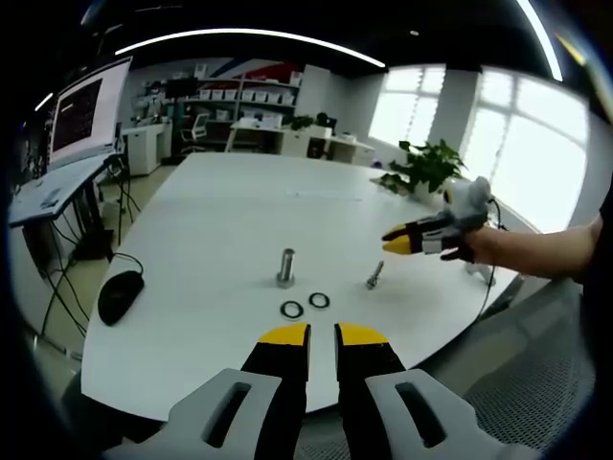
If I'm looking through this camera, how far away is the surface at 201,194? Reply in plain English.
0.538 m from the camera.
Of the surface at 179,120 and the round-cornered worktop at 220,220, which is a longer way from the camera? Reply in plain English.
It would be the surface at 179,120.
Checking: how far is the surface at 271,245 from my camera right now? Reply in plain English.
Close to 0.412 m.
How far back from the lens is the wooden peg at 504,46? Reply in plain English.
I can't tell, because I don't see any wooden peg.
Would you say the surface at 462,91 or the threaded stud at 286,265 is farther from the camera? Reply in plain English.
My answer is the surface at 462,91.
